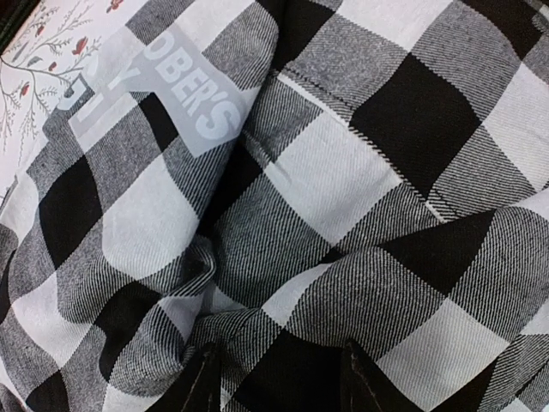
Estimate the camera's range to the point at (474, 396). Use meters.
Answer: about 0.077 meters
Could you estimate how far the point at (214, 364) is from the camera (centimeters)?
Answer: about 8.6 centimeters
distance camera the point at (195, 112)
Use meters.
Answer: about 0.120 meters
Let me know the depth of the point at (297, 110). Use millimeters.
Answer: about 113 millimeters
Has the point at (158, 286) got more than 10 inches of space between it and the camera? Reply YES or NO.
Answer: NO
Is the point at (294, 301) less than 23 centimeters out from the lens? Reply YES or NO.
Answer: YES
